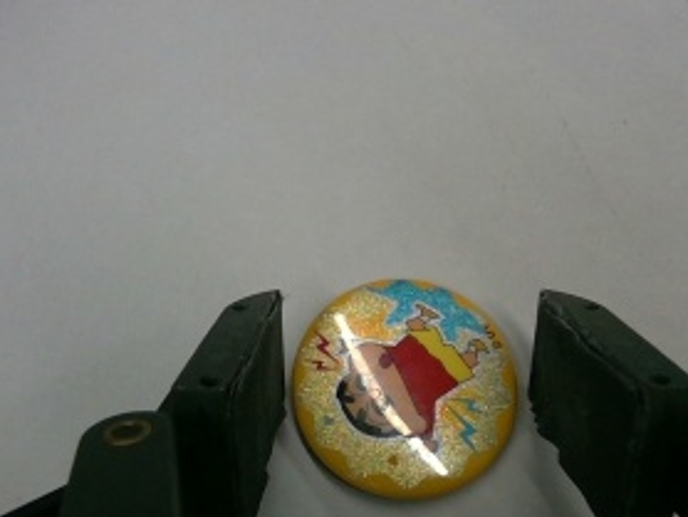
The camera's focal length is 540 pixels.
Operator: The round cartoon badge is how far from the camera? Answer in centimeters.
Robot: 10.5 cm
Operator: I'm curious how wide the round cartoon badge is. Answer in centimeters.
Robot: 4.3 cm
